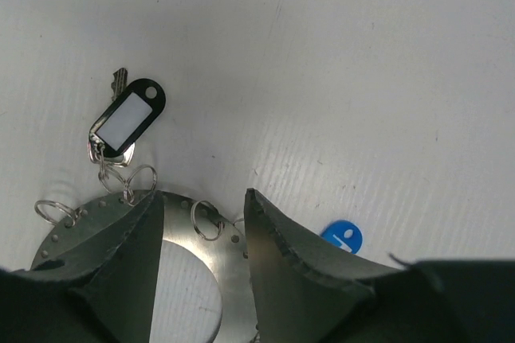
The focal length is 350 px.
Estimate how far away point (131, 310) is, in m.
0.08
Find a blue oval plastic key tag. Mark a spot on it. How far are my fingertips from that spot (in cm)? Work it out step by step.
Where the fingertips would meet: at (203, 196), depth ≈ 14.9 cm
Blue oval plastic key tag: at (343, 235), depth ≈ 19.4 cm
Ahead = object depth − fingertip depth = 19.4 − 14.9 = 4.5 cm
Right of the fingertips ≈ 7.9 cm
Down from the fingertips ≈ 2.8 cm
Total distance = √(ahead² + right² + down²) = √(4.5² + 7.9² + 2.8²) = 9.5 cm
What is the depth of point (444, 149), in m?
0.19
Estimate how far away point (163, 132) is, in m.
0.19
